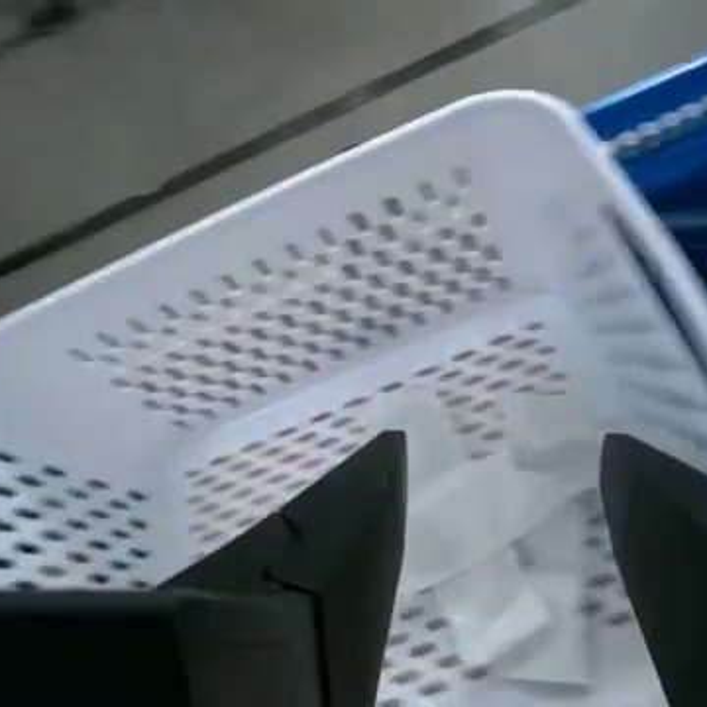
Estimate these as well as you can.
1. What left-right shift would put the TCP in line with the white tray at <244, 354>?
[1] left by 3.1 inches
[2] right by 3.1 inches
1
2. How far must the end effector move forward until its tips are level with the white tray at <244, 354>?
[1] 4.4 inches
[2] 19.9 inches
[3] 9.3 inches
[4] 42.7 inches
1
